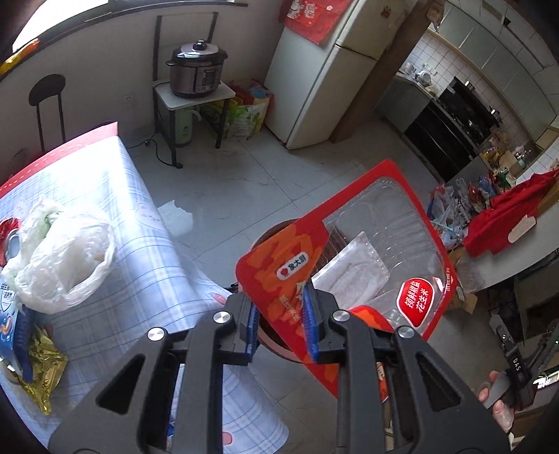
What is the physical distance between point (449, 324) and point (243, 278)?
2.085 meters

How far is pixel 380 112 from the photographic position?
7.935 feet

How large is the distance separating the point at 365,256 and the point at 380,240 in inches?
0.81

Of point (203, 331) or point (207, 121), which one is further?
point (207, 121)

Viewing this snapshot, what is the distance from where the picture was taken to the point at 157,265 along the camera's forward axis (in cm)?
22.5

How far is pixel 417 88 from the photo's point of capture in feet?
6.327

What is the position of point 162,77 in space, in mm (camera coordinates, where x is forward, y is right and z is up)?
(932, -711, 883)

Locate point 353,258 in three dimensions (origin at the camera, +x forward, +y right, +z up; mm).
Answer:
(131, 47, -22)

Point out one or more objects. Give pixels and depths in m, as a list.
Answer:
- tablecloth (146, 279): 0.213 m
- red snack package (349, 258): 0.130 m

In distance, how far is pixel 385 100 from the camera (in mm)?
2237

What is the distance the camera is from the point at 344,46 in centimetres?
82.3

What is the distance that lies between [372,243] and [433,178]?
9.871 feet

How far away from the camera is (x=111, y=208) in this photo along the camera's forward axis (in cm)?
25.1

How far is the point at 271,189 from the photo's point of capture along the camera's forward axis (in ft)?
4.347

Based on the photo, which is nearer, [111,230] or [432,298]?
[432,298]

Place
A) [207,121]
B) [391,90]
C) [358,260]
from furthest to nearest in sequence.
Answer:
[391,90]
[207,121]
[358,260]

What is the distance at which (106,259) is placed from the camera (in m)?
0.173

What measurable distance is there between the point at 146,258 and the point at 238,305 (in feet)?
0.645
